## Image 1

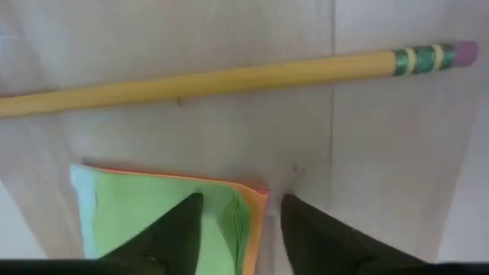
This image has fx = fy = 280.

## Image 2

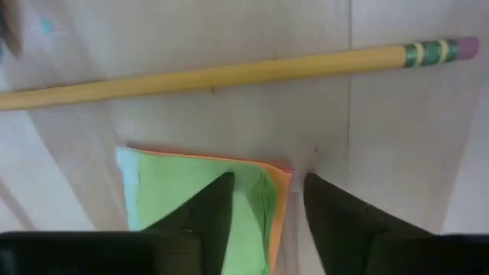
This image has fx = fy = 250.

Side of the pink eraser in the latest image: right.
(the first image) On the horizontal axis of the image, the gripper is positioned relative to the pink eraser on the left.
